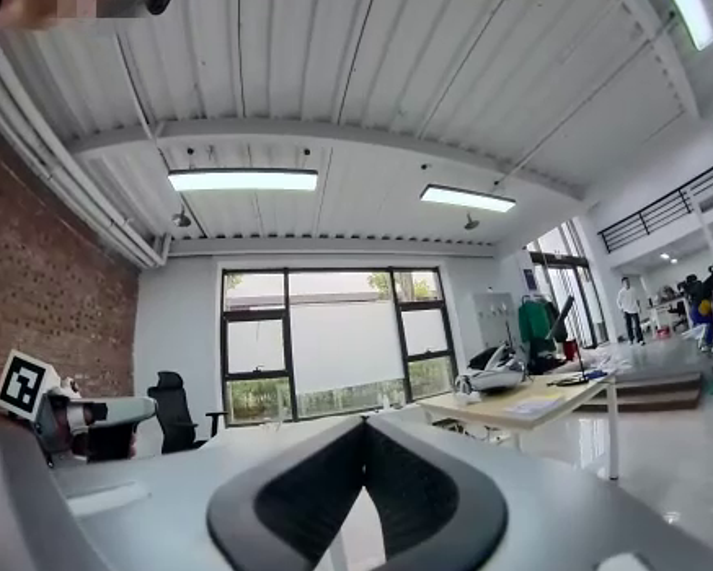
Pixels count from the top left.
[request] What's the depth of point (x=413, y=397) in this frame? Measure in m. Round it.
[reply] 3.56 meters
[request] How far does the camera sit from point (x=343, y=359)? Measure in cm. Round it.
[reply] 349 centimeters
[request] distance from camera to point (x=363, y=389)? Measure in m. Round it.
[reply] 3.41 meters
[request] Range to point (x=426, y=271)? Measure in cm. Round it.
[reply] 436 centimeters
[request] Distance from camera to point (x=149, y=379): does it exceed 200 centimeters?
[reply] yes
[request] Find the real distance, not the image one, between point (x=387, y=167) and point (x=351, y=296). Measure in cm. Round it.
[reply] 205 centimeters
